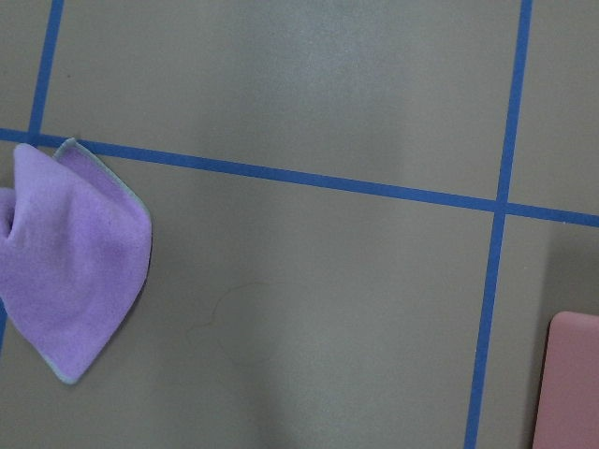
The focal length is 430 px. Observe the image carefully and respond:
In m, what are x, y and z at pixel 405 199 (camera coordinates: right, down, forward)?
(0.089, -0.020, 0.368)

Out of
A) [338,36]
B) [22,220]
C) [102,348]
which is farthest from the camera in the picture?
[338,36]

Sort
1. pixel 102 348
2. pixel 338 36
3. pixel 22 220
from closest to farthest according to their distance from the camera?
pixel 22 220
pixel 102 348
pixel 338 36

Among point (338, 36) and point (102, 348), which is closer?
point (102, 348)

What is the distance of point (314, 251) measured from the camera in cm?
36.5

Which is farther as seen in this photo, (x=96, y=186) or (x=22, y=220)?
(x=96, y=186)

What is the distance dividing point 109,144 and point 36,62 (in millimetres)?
93

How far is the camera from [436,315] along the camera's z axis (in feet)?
1.20

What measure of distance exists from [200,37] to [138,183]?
13.5 centimetres

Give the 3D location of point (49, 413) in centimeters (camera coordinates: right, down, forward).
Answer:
(-20.7, 15.7, 35.4)

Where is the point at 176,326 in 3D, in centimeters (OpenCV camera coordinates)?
(-10.3, 8.6, 35.9)

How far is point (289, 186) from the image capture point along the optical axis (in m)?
0.37

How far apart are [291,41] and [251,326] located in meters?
0.24

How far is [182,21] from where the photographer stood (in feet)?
1.21

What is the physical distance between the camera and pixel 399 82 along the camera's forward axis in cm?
37.1

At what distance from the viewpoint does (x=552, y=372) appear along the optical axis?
35.0 centimetres

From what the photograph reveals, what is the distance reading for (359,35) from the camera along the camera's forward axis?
371mm

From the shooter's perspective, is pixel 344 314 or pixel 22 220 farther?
pixel 344 314

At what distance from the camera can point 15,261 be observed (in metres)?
0.27

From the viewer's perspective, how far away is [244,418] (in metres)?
0.36

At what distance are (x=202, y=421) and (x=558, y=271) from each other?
1.068ft

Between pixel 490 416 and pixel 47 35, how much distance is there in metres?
0.49

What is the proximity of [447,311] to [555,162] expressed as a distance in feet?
0.52
